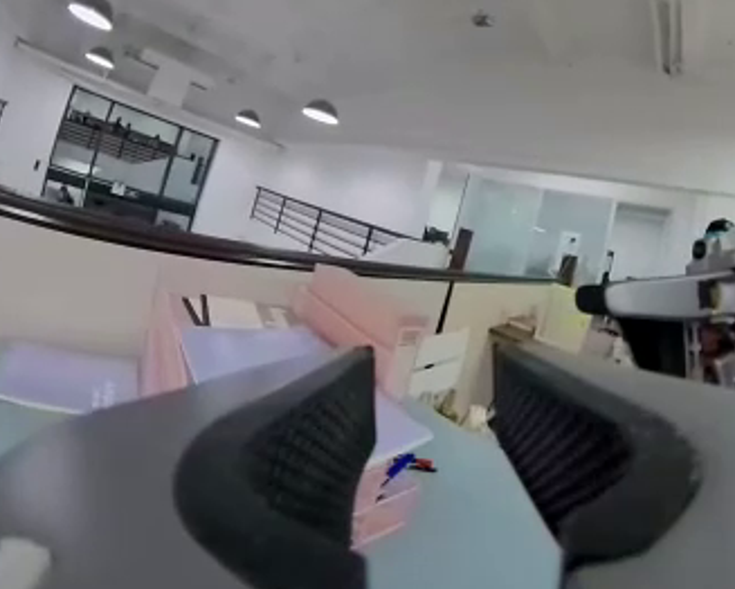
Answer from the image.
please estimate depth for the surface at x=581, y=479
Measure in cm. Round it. 6 cm.
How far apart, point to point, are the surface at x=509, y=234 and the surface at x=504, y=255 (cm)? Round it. I'd say 34 cm.
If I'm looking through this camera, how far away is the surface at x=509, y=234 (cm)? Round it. 506 cm.
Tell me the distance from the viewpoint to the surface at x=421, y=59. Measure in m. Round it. 3.79 m or so.
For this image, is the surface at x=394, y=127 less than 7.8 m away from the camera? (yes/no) Yes
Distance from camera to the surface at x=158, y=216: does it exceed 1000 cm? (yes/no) No
